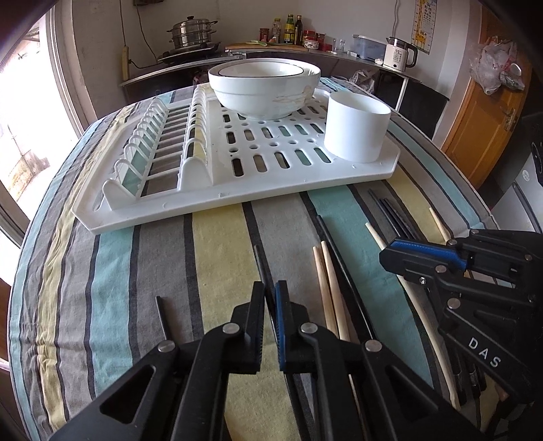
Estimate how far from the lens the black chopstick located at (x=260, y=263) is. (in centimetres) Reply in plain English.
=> Measured from the camera, the black chopstick located at (x=260, y=263) is 14.8 cm away.
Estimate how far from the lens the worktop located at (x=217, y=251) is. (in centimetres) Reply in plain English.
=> Measured from the camera, the worktop located at (x=217, y=251) is 15.3 cm away.
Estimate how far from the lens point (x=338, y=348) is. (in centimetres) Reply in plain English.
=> Measured from the camera, point (x=338, y=348) is 6.6 cm away.
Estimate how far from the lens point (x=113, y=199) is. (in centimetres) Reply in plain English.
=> Measured from the camera, point (x=113, y=199) is 15.3 cm away.
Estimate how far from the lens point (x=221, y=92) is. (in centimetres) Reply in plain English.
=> Measured from the camera, point (x=221, y=92) is 21.1 cm away.
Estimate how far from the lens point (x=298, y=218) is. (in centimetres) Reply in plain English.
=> Measured from the camera, point (x=298, y=218) is 17.0 cm away.
